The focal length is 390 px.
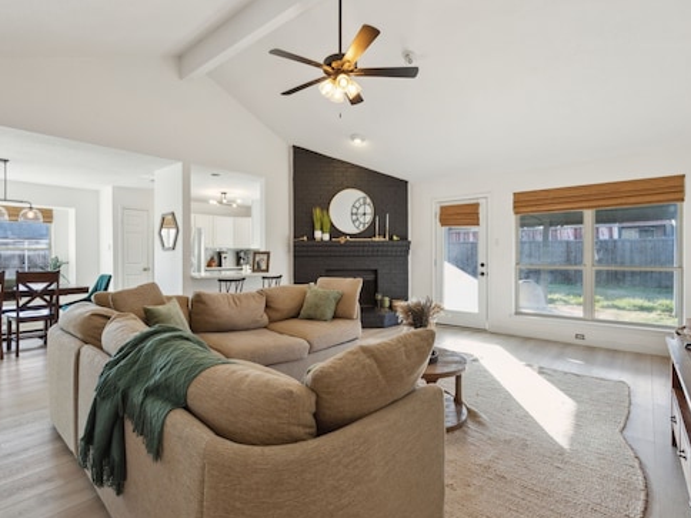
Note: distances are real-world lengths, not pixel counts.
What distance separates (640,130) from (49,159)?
6.50 metres

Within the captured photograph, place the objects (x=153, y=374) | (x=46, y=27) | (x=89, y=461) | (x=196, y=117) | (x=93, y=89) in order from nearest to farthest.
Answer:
(x=153, y=374) < (x=89, y=461) < (x=46, y=27) < (x=93, y=89) < (x=196, y=117)

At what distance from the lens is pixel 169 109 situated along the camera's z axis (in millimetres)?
4350

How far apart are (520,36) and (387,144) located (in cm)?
237

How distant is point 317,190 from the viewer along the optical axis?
5971 millimetres

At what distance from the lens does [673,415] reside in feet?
8.08

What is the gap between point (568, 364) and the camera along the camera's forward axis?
414cm

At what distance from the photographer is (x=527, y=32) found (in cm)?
306

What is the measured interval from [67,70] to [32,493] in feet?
12.0

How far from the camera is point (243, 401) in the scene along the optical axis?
3.43 feet

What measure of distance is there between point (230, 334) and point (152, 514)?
2153mm

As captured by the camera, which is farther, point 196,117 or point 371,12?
point 196,117

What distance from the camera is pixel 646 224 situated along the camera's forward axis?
4.78m

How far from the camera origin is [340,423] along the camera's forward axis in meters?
1.16

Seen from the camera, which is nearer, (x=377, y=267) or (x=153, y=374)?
(x=153, y=374)

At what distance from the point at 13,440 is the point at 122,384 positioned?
5.42ft

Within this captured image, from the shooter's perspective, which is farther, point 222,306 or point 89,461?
point 222,306

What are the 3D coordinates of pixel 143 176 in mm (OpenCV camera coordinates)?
(-2869, -1174, 5252)

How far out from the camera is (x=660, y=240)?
4705 millimetres

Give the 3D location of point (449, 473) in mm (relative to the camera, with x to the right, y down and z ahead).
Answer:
(543, 1140, 2101)

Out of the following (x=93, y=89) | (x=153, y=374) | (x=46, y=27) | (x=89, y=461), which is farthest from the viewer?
(x=93, y=89)

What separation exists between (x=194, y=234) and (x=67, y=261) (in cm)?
215

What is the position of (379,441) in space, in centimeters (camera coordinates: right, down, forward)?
(10, 55, 118)
